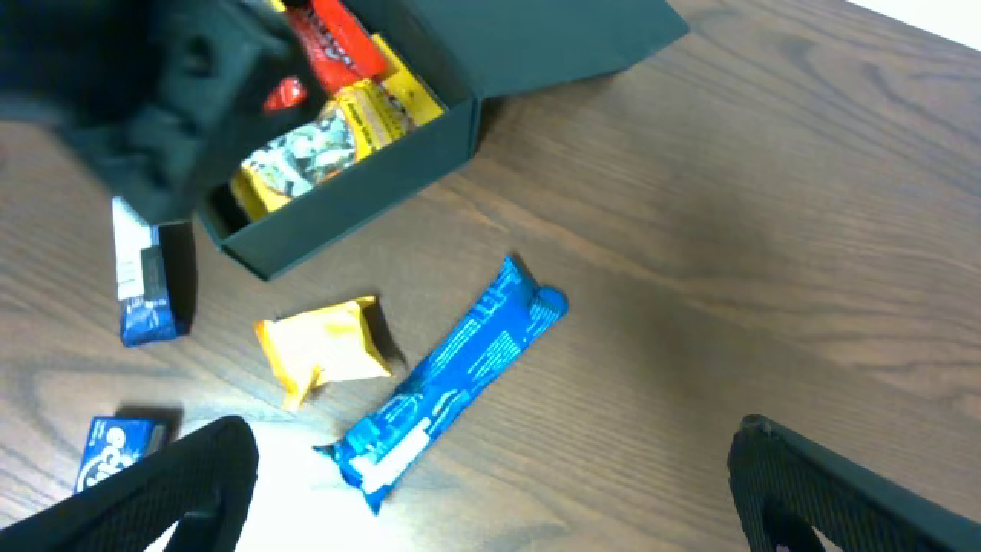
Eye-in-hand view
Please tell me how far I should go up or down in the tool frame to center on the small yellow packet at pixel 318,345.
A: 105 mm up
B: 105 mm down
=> B
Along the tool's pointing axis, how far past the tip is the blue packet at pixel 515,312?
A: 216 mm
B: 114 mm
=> A
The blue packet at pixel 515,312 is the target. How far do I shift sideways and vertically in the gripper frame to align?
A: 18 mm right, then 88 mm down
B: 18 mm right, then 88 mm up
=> A
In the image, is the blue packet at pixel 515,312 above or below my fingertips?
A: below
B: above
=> B
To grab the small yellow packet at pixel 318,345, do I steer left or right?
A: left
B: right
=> A
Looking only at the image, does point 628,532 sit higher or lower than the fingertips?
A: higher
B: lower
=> B
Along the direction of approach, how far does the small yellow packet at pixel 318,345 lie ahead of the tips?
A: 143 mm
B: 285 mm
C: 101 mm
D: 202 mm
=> D
